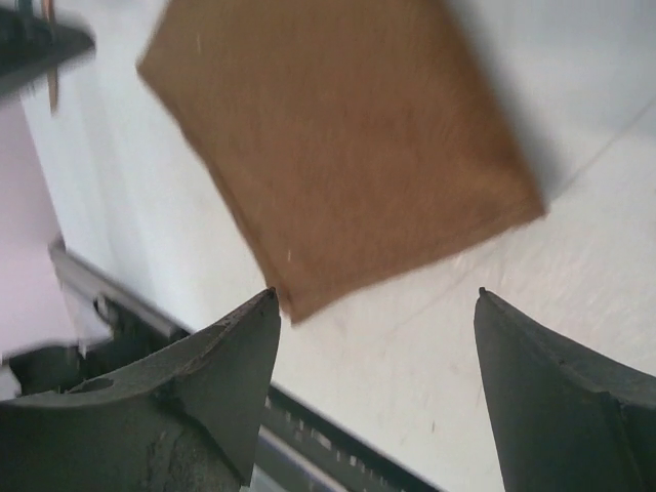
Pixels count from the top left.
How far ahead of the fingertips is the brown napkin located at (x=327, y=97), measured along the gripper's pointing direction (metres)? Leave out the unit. 0.148
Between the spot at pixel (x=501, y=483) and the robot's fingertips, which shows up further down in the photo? The spot at pixel (x=501, y=483).
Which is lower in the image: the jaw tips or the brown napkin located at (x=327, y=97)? The jaw tips.
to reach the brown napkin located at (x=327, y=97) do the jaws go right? No.
